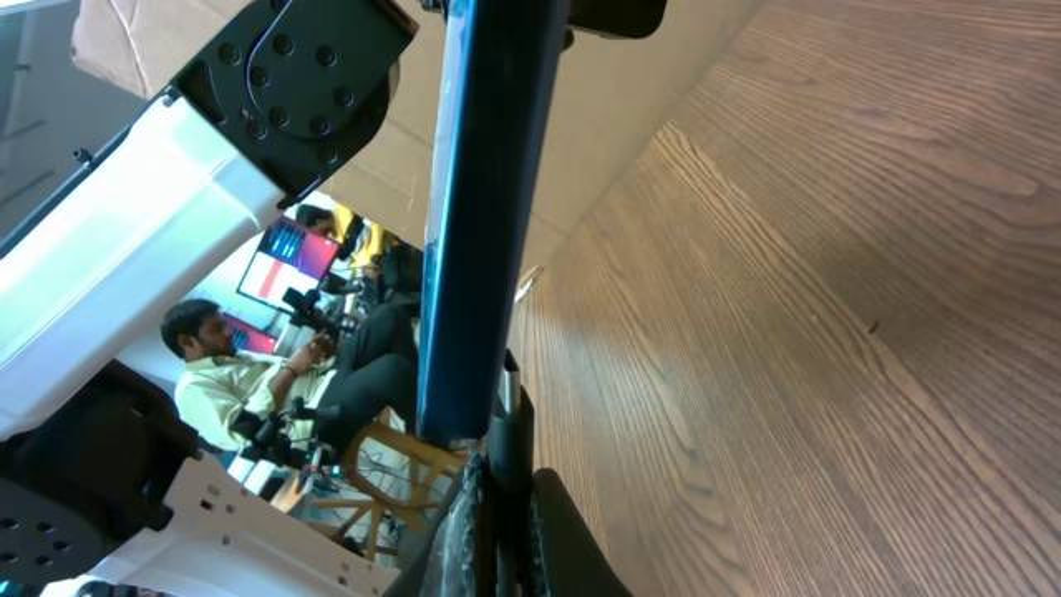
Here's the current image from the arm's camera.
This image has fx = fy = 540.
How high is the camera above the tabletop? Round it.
~13 inches
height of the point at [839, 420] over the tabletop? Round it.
~0 inches
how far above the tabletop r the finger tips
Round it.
~11 inches
